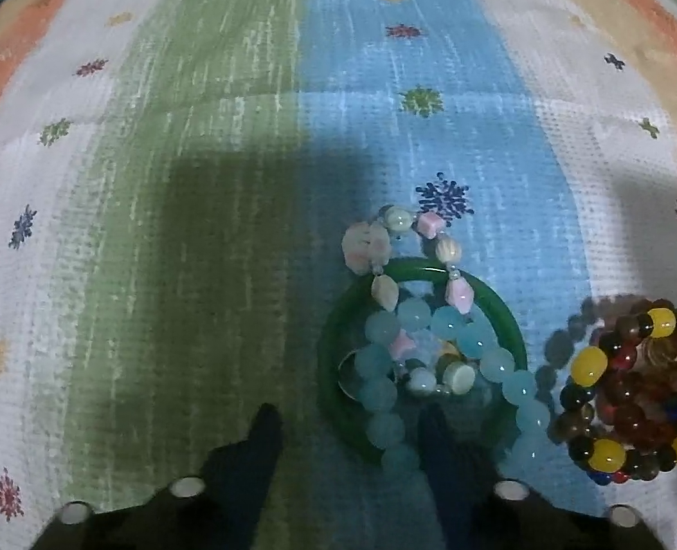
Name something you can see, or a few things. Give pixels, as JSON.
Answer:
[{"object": "green bangle", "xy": [343, 320]}]

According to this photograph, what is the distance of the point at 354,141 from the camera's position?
0.528ft

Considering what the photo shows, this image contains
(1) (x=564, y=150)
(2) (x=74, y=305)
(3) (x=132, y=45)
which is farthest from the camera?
(3) (x=132, y=45)

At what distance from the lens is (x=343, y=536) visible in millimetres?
105

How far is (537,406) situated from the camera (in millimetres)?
121

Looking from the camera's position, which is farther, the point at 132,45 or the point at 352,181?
the point at 132,45

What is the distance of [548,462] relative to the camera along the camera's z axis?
115 millimetres

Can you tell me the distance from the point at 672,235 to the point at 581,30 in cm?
17.1

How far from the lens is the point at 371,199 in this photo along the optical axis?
15.1 centimetres

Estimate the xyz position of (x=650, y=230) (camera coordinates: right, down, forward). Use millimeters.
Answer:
(148, -26, 146)

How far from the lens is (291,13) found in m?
0.198

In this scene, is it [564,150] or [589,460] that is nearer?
[589,460]

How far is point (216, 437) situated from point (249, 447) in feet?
0.103

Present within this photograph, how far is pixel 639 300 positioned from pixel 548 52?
15.8 cm

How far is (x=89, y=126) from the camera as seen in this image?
0.164 metres

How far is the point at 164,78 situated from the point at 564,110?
20.8 centimetres

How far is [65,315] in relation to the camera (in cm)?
12.7

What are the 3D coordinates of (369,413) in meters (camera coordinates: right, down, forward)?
(0.010, 0.044, 0.121)
